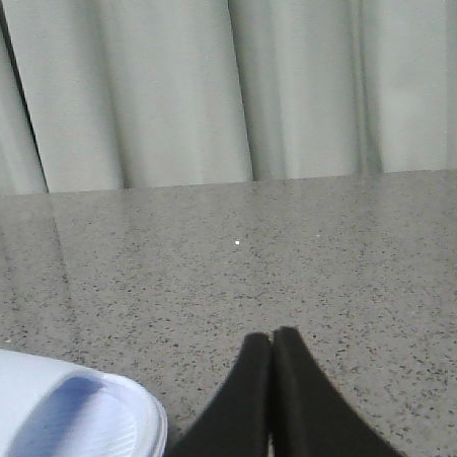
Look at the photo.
How far do I shift left or right to line up with the slipper @ 33,421 (centimetres)? Round it. Close to 9 centimetres left.
What's the depth to the slipper @ 33,421 (centimetres)? Round it. 19 centimetres from the camera.
Find the gripper-frame vertical offset from the pointing axis to the slipper @ 33,421. Give it in centimetres. Round it. Nudge it 7 centimetres down.
